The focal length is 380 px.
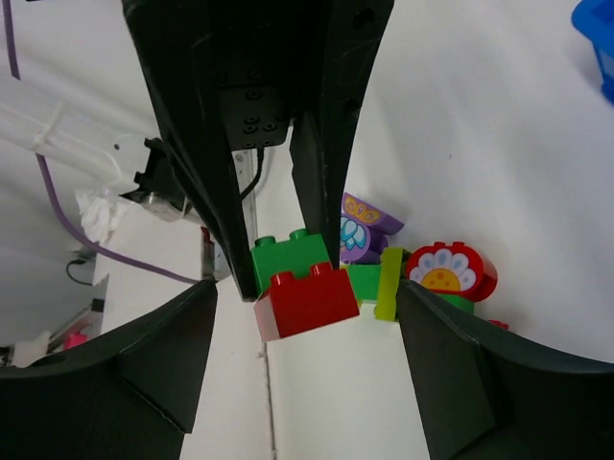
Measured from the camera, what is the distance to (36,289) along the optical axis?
1271 millimetres

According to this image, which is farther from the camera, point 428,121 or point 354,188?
point 354,188

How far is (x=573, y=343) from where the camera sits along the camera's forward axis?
24.7 cm

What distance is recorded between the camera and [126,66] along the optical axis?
75.7 cm

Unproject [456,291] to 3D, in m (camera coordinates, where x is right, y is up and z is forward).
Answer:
(0.106, -0.043, 0.281)

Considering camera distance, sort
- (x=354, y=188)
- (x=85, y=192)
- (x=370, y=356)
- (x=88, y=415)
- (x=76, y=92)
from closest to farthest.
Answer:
(x=88, y=415) → (x=370, y=356) → (x=354, y=188) → (x=76, y=92) → (x=85, y=192)

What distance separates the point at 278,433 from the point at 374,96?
0.395 meters

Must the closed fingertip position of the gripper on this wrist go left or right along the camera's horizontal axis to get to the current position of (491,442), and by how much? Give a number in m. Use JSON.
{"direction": "right", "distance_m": 0.038}

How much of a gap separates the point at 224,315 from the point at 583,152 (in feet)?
1.435

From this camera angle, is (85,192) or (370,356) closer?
(370,356)

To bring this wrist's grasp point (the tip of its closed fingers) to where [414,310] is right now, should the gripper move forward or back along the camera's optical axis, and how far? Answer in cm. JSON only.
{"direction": "back", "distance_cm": 2.4}

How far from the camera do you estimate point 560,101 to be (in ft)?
0.983

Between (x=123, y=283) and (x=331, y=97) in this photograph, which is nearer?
(x=331, y=97)

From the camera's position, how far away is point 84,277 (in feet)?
4.301

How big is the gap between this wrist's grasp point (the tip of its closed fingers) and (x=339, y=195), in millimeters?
41

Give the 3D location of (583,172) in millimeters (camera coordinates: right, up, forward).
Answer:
(198, 46, 273)

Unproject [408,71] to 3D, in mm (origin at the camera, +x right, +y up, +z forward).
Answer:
(107, 185, 425)

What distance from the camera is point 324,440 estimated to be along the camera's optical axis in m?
0.354

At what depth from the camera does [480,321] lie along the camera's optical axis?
9.9 centimetres

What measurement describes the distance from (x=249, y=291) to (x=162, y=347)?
7.1 cm

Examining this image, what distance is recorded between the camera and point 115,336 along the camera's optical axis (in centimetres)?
9.0

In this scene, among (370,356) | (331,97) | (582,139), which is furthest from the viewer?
(370,356)

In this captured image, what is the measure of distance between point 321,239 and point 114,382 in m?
0.104

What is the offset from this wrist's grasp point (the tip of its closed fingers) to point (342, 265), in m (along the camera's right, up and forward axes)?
(0.030, -0.009, 0.218)

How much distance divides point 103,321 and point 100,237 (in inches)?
9.48

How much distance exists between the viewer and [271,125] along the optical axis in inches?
7.23

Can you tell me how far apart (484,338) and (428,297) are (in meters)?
0.034
